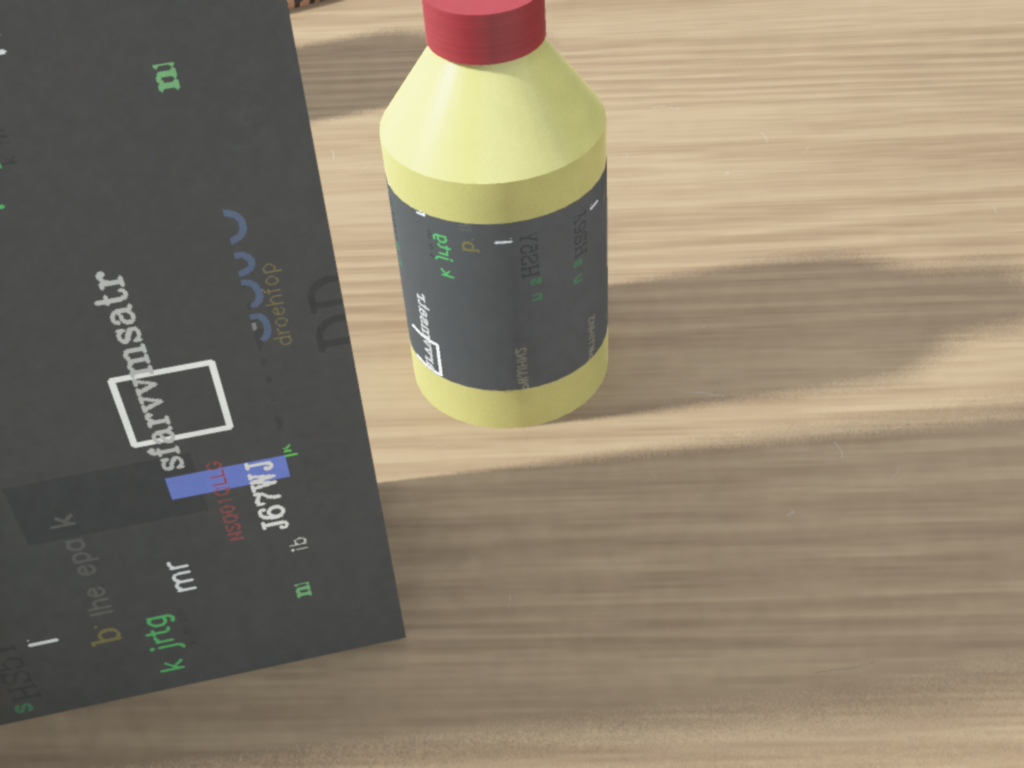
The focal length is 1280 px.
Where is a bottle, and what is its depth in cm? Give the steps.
Position in the image: (499, 216)
Opposite edges: (391, 215), (606, 212)
Span in pixels = √((606 - 391)² + (215 - 212)²) = 215 px
Actual span ≈ 5.7 cm
Distance = focal length × actual span / span in pixels = 1280 × 5.7 / 215 = 33.9 cm
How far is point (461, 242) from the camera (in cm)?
32.7
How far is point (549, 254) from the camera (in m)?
0.332
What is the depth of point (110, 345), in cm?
24.0
